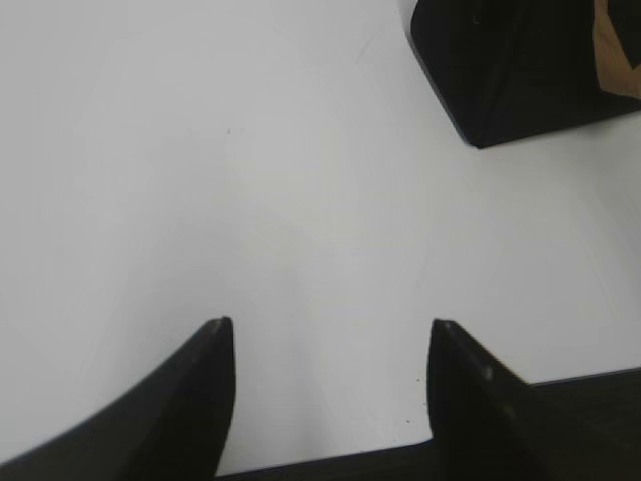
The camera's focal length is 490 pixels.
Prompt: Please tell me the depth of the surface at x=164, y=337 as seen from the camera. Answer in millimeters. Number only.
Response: 327

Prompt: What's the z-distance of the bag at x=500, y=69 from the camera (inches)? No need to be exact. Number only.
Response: 14

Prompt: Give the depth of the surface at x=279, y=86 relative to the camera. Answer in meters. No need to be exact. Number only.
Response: 0.44

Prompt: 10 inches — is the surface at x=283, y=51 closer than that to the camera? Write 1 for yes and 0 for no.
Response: 0

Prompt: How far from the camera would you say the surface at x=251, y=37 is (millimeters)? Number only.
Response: 471

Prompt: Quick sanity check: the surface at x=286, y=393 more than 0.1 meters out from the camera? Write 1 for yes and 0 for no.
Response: 1

